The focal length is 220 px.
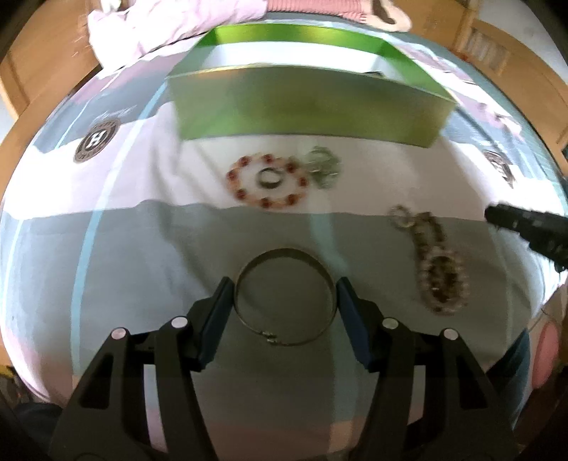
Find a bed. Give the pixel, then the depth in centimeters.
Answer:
(107, 227), 14.2 centimeters

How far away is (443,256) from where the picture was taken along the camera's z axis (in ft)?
0.458

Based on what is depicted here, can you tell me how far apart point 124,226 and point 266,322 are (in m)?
0.133

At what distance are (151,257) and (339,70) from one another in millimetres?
198

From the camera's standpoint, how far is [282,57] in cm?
26.9

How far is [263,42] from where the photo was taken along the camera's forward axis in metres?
0.244

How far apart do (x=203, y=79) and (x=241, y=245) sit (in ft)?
0.427

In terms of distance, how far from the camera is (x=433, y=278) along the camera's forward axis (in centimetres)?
13.5

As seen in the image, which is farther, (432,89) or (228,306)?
(432,89)

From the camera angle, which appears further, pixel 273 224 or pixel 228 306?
pixel 273 224

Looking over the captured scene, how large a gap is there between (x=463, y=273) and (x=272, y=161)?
0.638 ft

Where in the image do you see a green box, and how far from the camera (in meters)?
[305, 106], 0.165 meters

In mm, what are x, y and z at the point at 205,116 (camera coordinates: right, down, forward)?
(-69, -95, 165)

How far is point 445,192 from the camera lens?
0.177m

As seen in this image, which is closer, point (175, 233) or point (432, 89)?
point (175, 233)

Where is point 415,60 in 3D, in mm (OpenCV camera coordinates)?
(371, -465, 396)

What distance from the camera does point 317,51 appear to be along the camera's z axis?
0.852ft

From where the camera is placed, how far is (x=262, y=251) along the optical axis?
141 millimetres

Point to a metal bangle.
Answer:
(285, 297)

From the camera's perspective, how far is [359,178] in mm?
175
